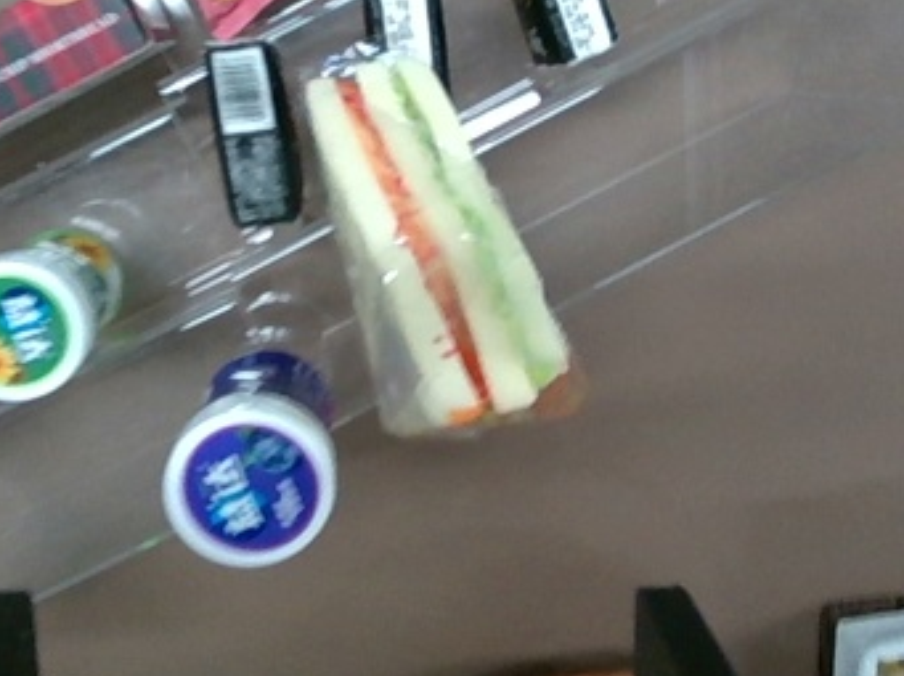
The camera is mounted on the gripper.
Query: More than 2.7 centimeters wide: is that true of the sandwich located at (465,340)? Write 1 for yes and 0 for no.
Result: 1
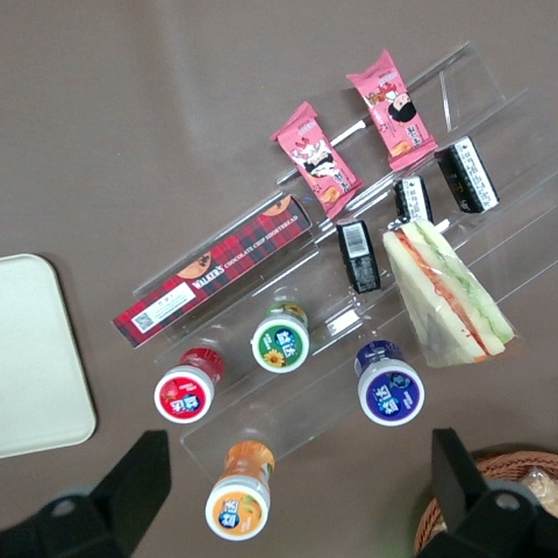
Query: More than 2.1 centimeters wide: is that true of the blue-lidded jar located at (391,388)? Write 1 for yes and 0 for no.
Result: 1
